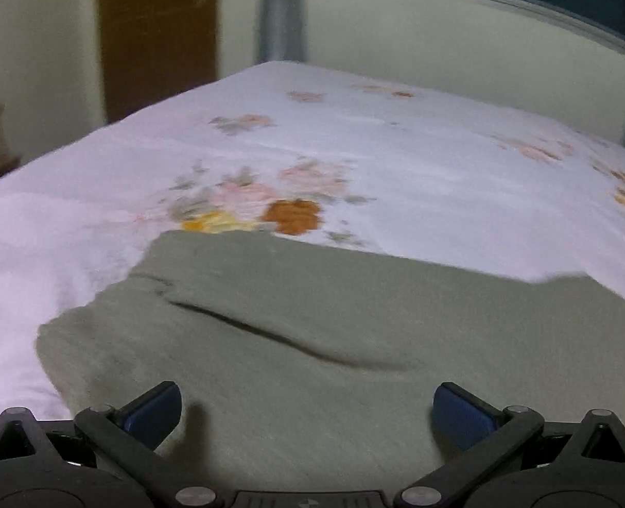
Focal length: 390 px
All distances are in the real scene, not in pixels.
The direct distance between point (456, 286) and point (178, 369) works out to 180 millimetres.
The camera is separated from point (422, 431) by 156 millimetres.
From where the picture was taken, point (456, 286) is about 244 millimetres away.
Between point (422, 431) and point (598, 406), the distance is 117 millimetres.
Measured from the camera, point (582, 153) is 684 millimetres away.
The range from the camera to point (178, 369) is 170 millimetres.
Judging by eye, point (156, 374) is 164 millimetres from the camera.
